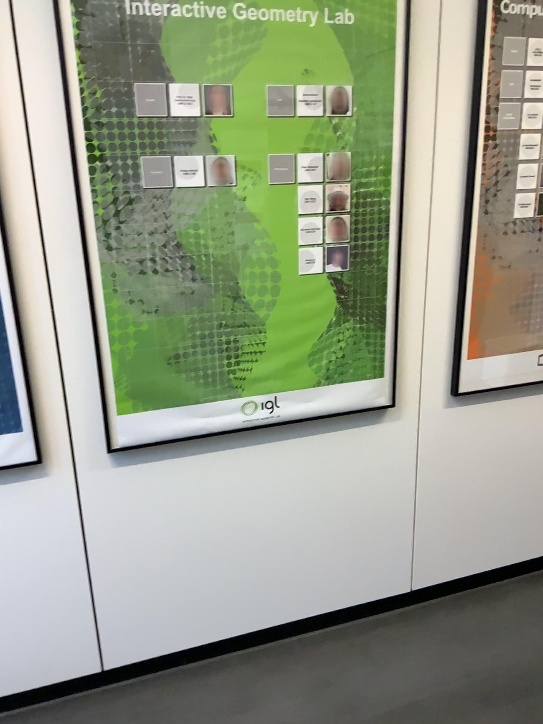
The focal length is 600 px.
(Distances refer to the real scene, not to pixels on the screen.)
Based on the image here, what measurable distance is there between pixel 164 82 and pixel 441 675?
196cm

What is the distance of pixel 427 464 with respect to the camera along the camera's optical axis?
2113 millimetres

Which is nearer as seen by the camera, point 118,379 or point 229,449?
point 118,379

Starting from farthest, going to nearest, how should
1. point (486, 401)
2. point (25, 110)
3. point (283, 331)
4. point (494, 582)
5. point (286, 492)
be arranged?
point (494, 582) → point (486, 401) → point (286, 492) → point (283, 331) → point (25, 110)

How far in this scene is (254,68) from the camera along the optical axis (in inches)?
60.9

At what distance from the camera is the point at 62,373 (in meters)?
1.63

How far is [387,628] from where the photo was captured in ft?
7.09

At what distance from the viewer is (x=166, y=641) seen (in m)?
1.99

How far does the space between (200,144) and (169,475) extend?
95cm

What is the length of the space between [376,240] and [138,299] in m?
0.72

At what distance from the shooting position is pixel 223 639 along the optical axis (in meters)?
2.06

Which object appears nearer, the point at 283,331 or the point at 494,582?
the point at 283,331

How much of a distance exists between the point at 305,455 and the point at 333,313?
18.7 inches

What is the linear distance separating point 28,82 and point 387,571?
6.28 feet

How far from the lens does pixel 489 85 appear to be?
70.0 inches

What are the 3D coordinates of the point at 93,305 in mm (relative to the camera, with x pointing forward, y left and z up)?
(1595, 470, 129)

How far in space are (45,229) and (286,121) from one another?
686mm

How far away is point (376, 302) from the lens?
1.84 metres

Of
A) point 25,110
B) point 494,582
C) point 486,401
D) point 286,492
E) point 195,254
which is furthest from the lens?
point 494,582

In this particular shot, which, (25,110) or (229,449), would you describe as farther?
(229,449)

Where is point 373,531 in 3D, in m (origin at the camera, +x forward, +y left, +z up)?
(2.12, -0.36, -0.63)

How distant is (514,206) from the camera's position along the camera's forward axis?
6.19 feet

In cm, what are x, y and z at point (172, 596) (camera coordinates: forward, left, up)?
(194, 32, -78)
